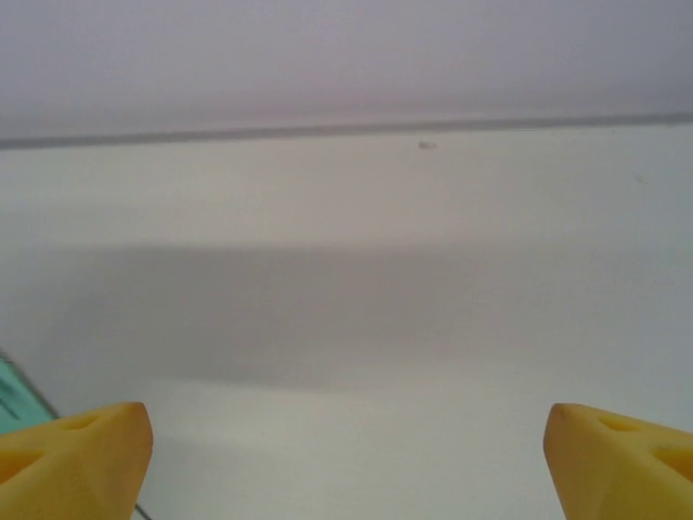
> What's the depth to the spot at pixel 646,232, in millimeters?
That's 367 mm.
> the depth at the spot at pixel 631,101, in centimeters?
Maybe 47.2 cm.
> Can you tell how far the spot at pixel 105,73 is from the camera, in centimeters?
54.8 cm, roughly.
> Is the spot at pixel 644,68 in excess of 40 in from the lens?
No
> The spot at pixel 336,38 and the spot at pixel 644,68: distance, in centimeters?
Approximately 33.1 cm.
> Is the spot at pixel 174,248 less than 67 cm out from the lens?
Yes
